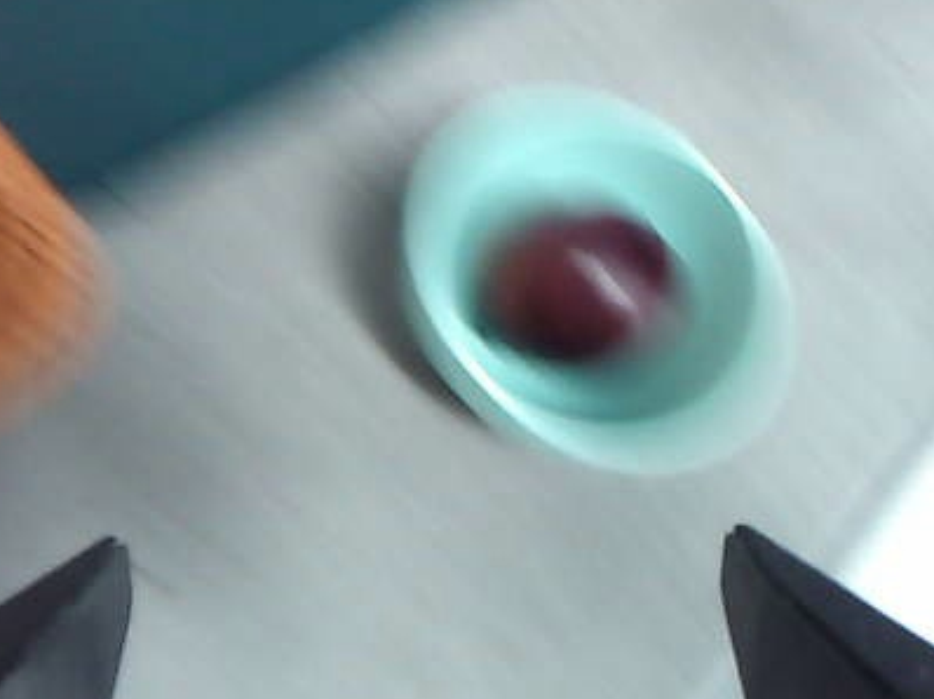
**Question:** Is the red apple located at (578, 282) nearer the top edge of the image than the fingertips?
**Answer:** Yes.

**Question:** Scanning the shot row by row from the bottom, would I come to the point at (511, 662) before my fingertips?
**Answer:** Yes.

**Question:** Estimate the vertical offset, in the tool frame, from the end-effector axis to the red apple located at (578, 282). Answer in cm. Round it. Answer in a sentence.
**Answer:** For the arm to point straight at the red apple located at (578, 282), its up/down shift in the end effector's frame is 4 cm down.

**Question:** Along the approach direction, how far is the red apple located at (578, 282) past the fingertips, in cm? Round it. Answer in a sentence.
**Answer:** To be level with the red apple located at (578, 282), the gripper must still advance 20 cm.

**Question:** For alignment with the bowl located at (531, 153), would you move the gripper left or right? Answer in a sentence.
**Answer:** Measured against the claw, the bowl located at (531, 153) lies right.

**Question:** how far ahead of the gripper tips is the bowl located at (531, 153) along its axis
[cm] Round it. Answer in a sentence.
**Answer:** Measured along the approach axis, the fingertips are short of the bowl located at (531, 153) by 25 cm.

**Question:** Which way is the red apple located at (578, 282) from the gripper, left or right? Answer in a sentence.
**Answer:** The red apple located at (578, 282) is positioned to the gripper's right.

